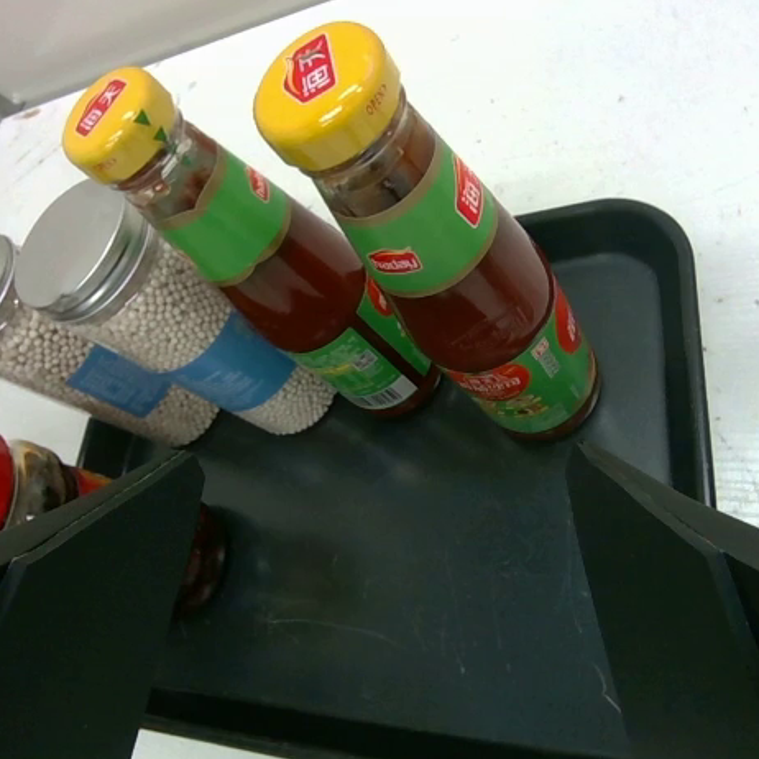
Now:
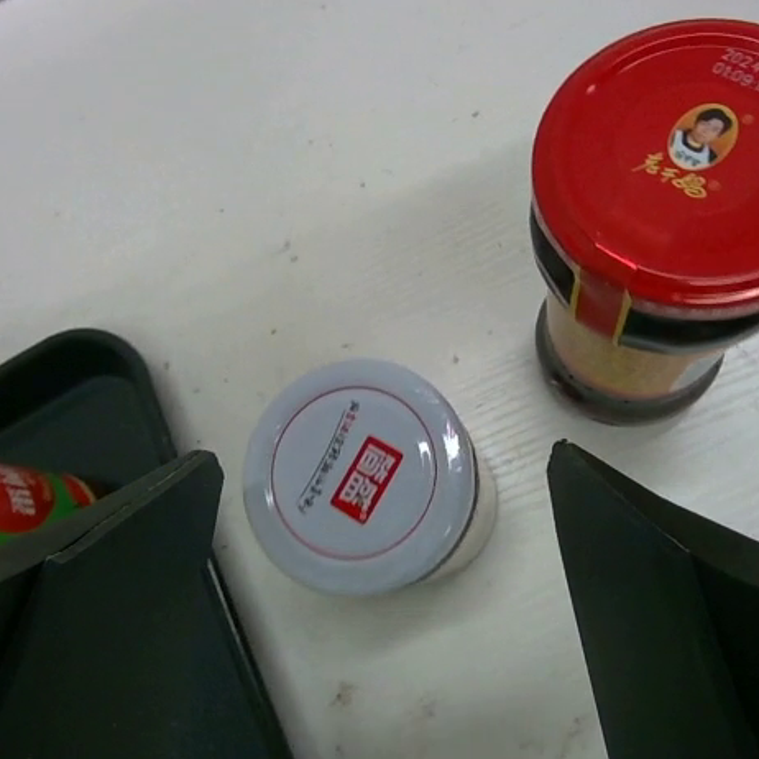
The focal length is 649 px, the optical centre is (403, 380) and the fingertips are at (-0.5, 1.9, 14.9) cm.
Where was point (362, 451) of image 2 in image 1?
out of view
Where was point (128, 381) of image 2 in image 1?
[651, 269]
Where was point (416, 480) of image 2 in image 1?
out of view
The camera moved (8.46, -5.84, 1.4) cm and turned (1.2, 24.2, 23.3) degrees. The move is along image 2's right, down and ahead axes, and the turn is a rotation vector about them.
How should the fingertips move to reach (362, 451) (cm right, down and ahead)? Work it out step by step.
Same point in image 1: out of view, so can't triangulate
Estimated depth ≈ 16.8 cm
Right of the camera = (x - centre x) · depth / focal length = (362 - 403) · 16.8 / 649 = -1.1 cm
Down from the camera = (y - centre y) · depth / focal length = (451 - 380) · 16.8 / 649 = 1.8 cm
From the fingertips = (right, down, depth) - fingertips = (-1.1, 1.8, 16.8) - (-0.5, 1.9, 14.9) = (-0.6, -0.1, 1.9) cm
Would closing now pinch that exact spot? maybe
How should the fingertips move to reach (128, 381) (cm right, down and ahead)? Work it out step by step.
Same point in image 1: (651, 269)
Lens distortion: small
Without the rotation = (651, 269) rotated by (-1.2, -24.2, -23.3) degrees = (315, 258)
Parallax in x = 315 - 128 = 187 px
Pixels from centre = 315 - 403 = -88 px
Depth = (focal length · move right - pixels from centre · move ahead) / parallax = (649 · 8.46 - (-88) · 1.4) / 187 = (5490.54 - (-123.2)) / 187 = 5613.74 / 187 = 30.0 cm
Right of the camera = (x - centre x) · depth / focal length = (128 - 403) · 30.0 / 649 = -12.7 cm
Down from the camera = (y - centre y) · depth / focal length = (381 - 380) · 30.0 / 649 = 0.0 cm
From the fingertips = (right, down, depth) - fingertips = (-12.7, 0.0, 30.0) - (-0.5, 1.9, 14.9) = (-12.2, -1.9, 15.1) cm
Would closing now pinch that exact spot? no
